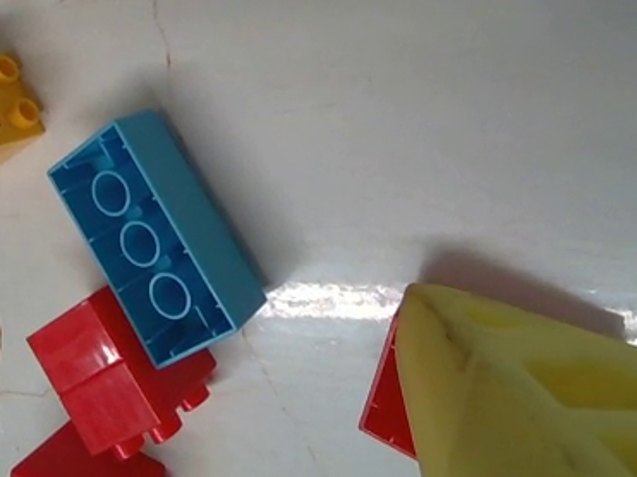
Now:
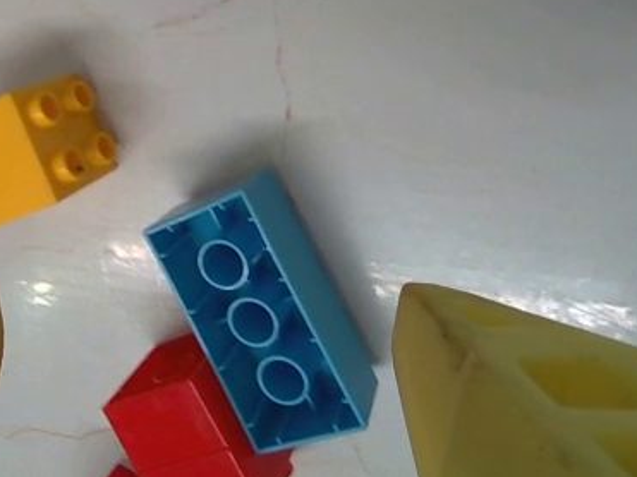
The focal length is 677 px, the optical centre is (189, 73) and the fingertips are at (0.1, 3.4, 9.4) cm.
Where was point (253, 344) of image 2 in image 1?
[142, 264]
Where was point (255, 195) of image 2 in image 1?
[131, 127]
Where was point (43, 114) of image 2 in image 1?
out of view
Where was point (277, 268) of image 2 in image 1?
[149, 188]
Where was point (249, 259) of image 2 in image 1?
[133, 187]
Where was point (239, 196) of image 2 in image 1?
[112, 127]
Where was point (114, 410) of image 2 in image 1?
[35, 340]
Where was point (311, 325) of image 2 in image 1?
[183, 238]
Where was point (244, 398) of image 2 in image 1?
[145, 319]
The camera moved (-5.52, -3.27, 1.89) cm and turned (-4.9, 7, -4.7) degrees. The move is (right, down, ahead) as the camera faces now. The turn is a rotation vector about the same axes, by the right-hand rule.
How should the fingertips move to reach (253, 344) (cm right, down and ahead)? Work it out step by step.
Match in image 1: (142, 264)
Lens distortion: small
Without the rotation = (142, 264) rotated by (4.9, -7, 4.7) degrees = (46, 198)
Disparity in x = 46 - 253 = -207 px
Pixels from centre = 46 - 189 = -143 px
Depth = (focal length * move right - pixels from centre * move ahead) / disparity = (677 * (-5.52) - (-143) * 1.89) / (-207) = (-3737.04 - (-270.27)) / (-207) = -3466.77 / (-207) = 16.7 cm
Right of the camera = (x - centre x) * depth / focal length = (253 - 189) * 16.7 / 677 = 1.6 cm
Down from the camera = (y - centre y) * depth / focal length = (344 - 73) * 16.7 / 677 = 6.7 cm
From the fingertips = (right, down, depth) - fingertips = (1.6, 6.7, 16.7) - (0.1, 3.4, 9.4) = (1.5, 3.3, 7.3) cm
Between the fingers? no
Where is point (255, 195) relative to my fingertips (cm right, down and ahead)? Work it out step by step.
Match in image 1: (131, 127)
Lens distortion: small
Without the rotation = (131, 127) rotated by (4.9, -7, 4.7) degrees = (45, 61)
Disparity in x = 45 - 255 = -210 px
Pixels from centre = 45 - 189 = -144 px
Depth = (focal length * move right - pixels from centre * move ahead) / disparity = (677 * (-5.52) - (-144) * 1.89) / (-210) = (-3737.04 - (-272.16)) / (-210) = -3464.88 / (-210) = 16.5 cm
Right of the camera = (x - centre x) * depth / focal length = (255 - 189) * 16.5 / 677 = 1.6 cm
Down from the camera = (y - centre y) * depth / focal length = (195 - 73) * 16.5 / 677 = 3.0 cm
From the fingertips = (right, down, depth) - fingertips = (1.6, 3.0, 16.5) - (0.1, 3.4, 9.4) = (1.5, -0.4, 7.1) cm
Between the fingers? no
